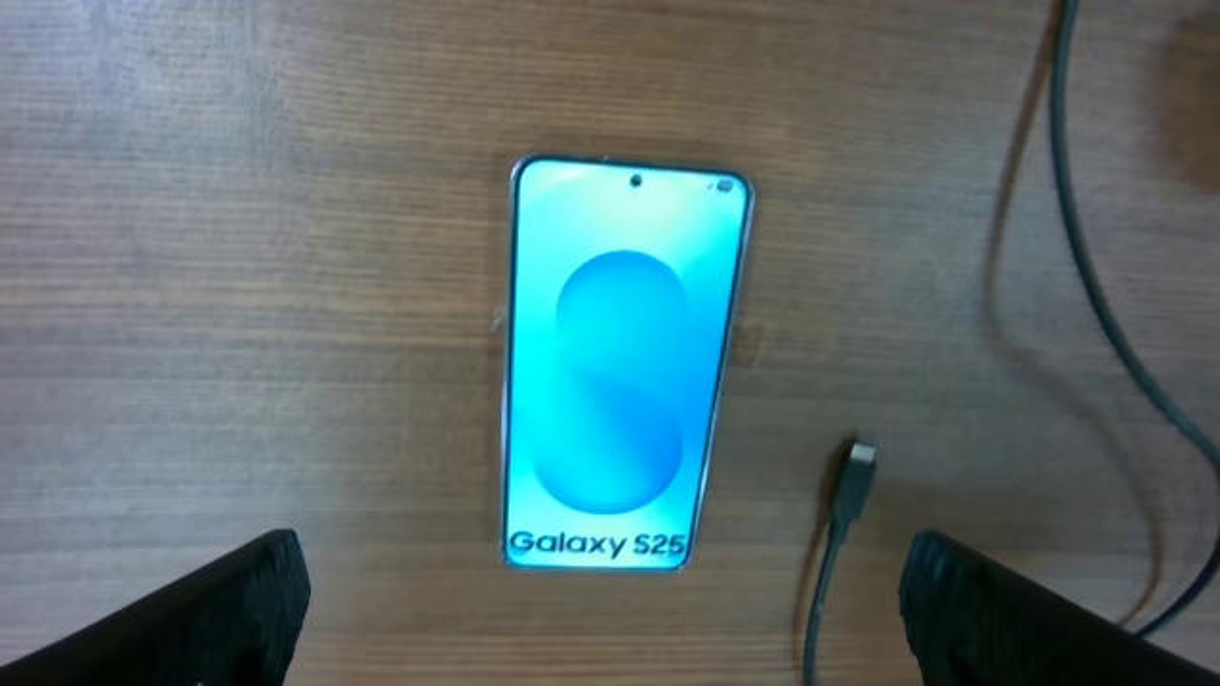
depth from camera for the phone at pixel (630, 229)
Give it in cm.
18.3cm.

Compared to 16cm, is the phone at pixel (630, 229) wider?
Nope.

